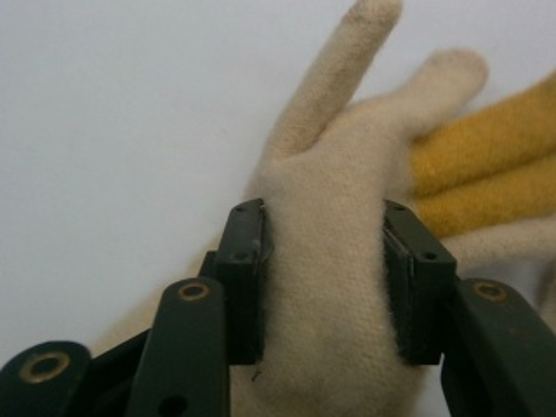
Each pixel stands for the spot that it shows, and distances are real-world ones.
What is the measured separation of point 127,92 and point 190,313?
5.33 inches

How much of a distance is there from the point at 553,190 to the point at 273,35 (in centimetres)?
13.6

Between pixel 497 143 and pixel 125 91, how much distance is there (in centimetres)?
15.0

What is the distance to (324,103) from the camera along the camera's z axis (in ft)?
0.352

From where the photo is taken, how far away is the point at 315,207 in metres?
0.089

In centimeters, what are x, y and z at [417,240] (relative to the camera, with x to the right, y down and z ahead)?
(3.0, 0.7, 8.0)

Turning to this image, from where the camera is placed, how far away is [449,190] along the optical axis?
0.382ft

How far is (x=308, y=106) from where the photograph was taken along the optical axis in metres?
0.109

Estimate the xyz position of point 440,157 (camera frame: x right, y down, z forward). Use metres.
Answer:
(0.050, -0.016, 0.114)

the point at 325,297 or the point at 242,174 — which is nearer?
the point at 325,297

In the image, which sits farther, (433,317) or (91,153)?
(91,153)

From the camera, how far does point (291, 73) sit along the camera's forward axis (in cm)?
17.0

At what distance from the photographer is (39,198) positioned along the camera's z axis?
14.7cm

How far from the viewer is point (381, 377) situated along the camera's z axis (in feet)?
0.250

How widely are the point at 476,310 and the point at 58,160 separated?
0.520 ft

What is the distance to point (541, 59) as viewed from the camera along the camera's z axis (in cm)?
16.9

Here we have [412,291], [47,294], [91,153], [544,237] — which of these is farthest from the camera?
[91,153]

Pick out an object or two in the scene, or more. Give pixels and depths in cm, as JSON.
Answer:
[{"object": "cream knitted glove", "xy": [325, 287], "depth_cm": 8.2}]
